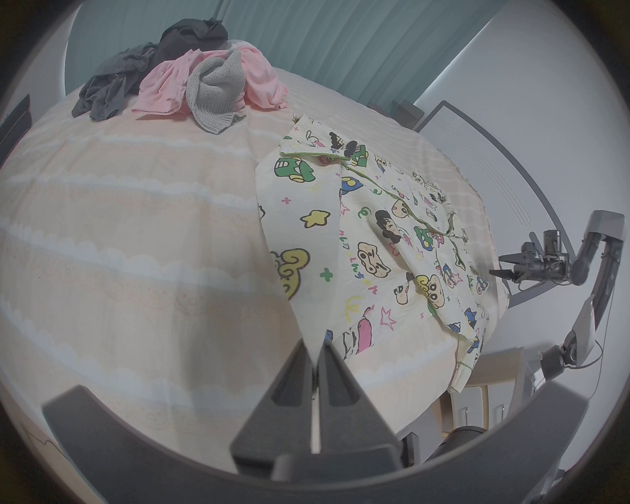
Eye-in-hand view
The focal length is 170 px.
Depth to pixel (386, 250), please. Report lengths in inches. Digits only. 8.2
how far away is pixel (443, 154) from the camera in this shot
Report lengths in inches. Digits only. 33.2
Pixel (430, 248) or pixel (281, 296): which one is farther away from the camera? pixel (430, 248)
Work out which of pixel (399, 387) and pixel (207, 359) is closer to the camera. pixel (207, 359)
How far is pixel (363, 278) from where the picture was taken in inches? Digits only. 6.4
